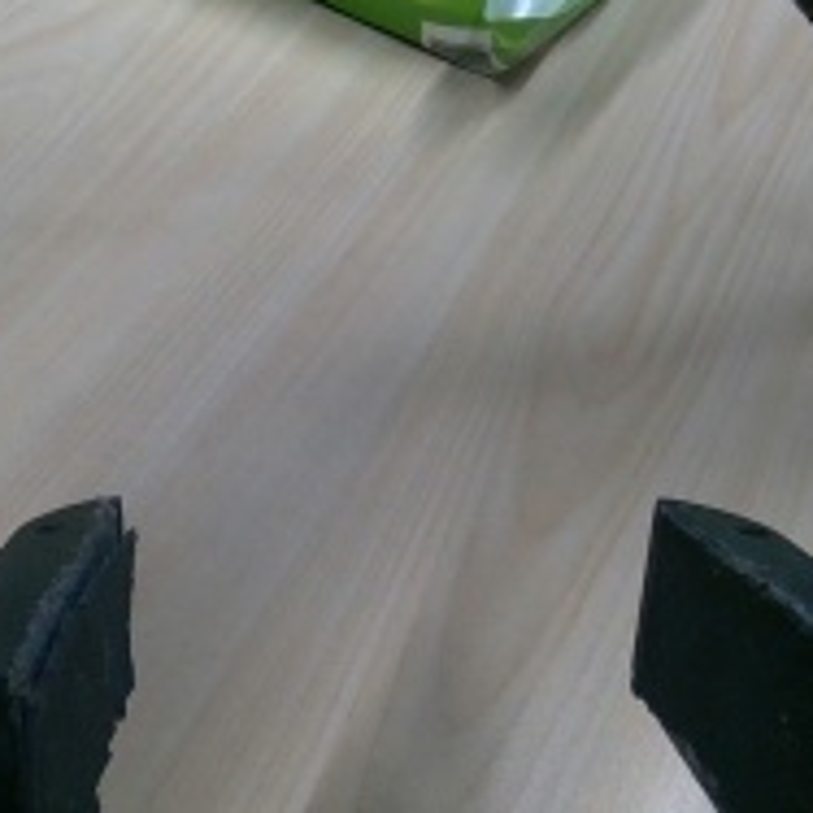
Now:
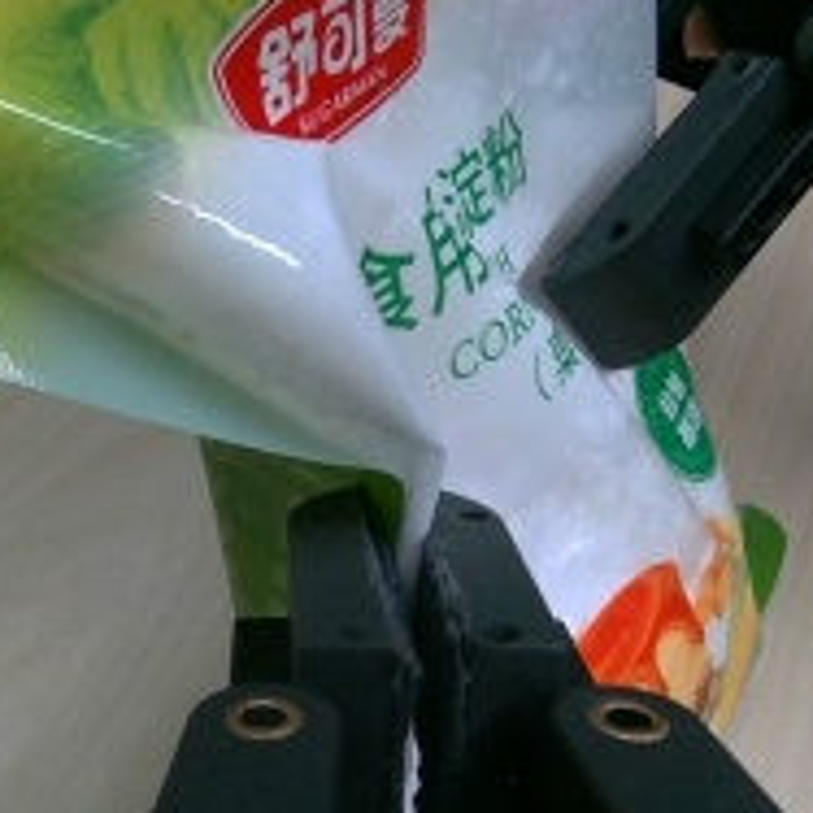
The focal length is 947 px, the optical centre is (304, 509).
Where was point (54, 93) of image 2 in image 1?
out of view
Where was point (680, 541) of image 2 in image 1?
out of view
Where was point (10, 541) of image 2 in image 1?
out of view
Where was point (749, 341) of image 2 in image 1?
out of view
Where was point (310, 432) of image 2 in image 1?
out of view
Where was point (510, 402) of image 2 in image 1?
out of view
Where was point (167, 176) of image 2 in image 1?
out of view
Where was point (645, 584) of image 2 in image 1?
out of view
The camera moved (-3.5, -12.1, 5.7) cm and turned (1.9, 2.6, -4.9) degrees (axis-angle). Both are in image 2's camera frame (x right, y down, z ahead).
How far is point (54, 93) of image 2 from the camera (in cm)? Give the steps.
In image 1: out of view, so can't triangulate
Depth ~ 7.8 cm
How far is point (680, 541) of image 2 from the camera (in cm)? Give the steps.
In image 1: out of view, so can't triangulate
Depth ~ 12.6 cm
